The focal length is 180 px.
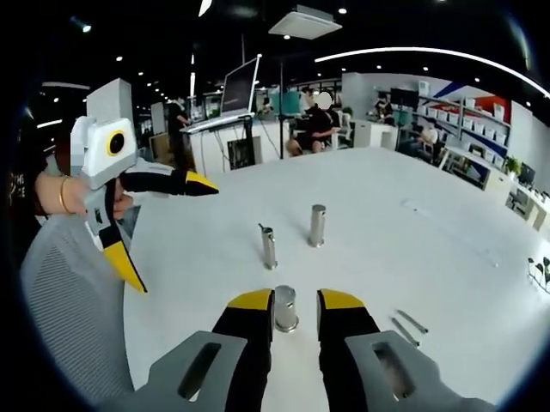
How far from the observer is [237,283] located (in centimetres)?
21.4

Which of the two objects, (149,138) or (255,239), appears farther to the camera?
(149,138)

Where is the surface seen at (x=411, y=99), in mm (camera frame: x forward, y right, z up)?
(2501, 2499, 2190)

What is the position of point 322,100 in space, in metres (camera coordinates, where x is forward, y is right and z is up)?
(2.208, 0.514, 1.531)

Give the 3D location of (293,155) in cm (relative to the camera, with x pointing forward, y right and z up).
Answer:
(224.1, 9.2, 67.9)

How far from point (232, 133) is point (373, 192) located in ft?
5.910

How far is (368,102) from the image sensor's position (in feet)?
14.228

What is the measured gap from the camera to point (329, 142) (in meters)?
2.246

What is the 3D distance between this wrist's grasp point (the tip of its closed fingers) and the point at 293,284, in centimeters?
9.3

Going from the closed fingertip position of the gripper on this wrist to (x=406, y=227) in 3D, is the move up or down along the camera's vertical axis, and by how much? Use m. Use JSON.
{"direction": "up", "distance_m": 0.027}

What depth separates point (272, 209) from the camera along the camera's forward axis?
14.34 inches

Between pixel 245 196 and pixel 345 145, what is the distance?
3.495 m

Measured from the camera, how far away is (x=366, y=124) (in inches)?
112.67

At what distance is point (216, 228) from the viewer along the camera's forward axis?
0.312 metres

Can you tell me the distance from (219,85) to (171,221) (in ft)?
15.067

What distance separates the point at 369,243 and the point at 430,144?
418.0 cm

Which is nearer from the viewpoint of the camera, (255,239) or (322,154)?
(255,239)

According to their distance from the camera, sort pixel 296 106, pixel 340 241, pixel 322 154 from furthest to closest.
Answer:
pixel 296 106 > pixel 322 154 > pixel 340 241

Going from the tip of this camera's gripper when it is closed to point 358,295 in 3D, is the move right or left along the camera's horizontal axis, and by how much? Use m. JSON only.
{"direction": "right", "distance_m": 0.084}

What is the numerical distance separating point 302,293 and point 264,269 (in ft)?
0.205

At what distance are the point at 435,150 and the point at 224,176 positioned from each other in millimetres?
4215

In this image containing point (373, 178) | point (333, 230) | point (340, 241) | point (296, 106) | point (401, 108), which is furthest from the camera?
point (401, 108)

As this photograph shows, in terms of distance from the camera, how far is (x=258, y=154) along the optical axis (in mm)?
2082

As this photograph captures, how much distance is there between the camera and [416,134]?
3.187m

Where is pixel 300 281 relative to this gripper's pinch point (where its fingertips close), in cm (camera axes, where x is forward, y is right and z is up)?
(9.1, 1.4, -3.0)

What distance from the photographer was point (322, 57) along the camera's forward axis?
3768 mm
